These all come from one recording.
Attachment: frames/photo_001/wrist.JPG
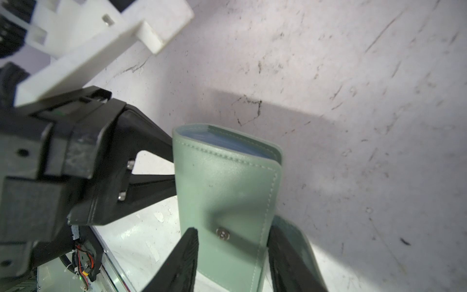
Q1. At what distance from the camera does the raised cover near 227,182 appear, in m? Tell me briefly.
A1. Around 0.089 meters.

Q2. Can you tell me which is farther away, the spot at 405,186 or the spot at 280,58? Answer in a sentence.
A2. The more distant is the spot at 280,58.

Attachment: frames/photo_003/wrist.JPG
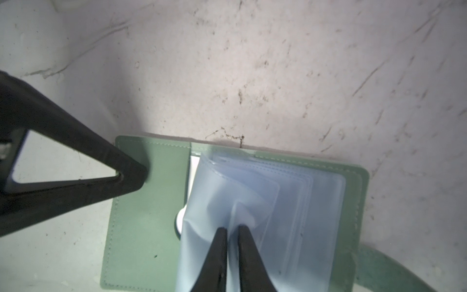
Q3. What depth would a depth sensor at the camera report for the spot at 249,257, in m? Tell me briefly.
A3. Approximately 0.070 meters.

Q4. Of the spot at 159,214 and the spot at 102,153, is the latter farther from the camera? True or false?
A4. false

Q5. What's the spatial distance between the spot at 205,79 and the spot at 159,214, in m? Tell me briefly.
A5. Approximately 0.094 meters.

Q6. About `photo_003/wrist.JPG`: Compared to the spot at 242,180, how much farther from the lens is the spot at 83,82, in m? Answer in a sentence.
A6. The spot at 83,82 sits 0.030 meters further back.

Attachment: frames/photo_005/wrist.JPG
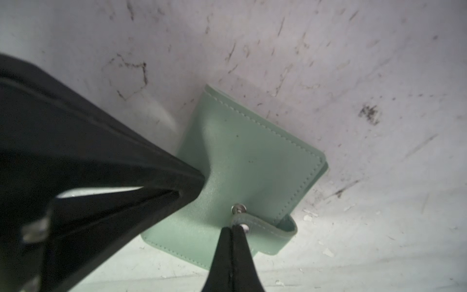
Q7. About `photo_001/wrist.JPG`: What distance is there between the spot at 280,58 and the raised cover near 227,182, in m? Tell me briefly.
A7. approx 0.085 meters

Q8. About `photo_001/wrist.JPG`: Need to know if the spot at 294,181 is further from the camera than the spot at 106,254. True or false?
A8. false

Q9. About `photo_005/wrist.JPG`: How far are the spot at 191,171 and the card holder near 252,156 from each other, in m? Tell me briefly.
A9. Roughly 0.033 meters.

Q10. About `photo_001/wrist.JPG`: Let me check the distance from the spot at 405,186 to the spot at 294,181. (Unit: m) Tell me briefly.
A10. About 0.053 meters.

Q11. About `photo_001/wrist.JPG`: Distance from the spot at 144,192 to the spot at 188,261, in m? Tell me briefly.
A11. Roughly 0.058 meters.

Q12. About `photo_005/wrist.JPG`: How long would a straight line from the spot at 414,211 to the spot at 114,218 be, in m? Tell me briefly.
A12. roughly 0.174 meters

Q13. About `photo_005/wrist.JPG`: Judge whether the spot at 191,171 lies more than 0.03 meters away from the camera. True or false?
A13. true

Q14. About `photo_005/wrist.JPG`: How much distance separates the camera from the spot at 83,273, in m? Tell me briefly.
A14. Roughly 0.058 meters from the viewpoint.

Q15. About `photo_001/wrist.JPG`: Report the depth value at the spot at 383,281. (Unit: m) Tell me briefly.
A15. 0.089 meters.

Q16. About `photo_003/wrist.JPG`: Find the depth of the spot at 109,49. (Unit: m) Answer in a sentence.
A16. It's 0.122 meters away.

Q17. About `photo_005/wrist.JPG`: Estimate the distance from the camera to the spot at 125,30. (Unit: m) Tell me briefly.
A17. 0.084 meters.

